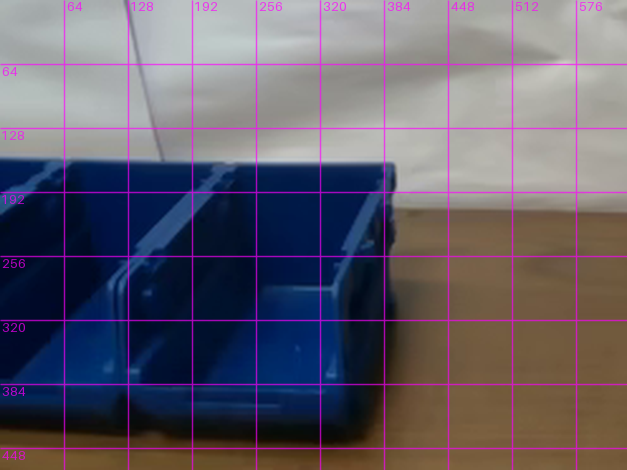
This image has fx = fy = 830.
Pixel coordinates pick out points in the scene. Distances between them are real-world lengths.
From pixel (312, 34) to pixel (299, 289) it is 7.0 in.
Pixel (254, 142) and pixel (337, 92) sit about 2.9 in from each other.
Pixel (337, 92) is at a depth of 23.4 in.
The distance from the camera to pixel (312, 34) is 22.8 in.
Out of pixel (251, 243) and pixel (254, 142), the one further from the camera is pixel (254, 142).
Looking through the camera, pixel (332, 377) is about 14.3 in away.
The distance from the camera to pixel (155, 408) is 15.2 in.
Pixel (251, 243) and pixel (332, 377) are 6.6 in apart.
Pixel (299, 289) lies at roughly 20.5 in from the camera.
